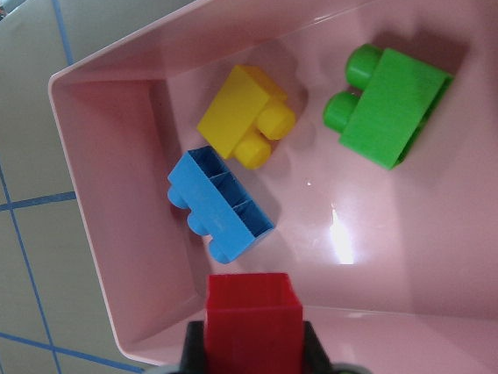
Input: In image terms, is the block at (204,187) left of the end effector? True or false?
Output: true
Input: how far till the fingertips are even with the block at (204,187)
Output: 187 millimeters
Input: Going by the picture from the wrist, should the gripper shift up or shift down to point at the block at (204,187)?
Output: up
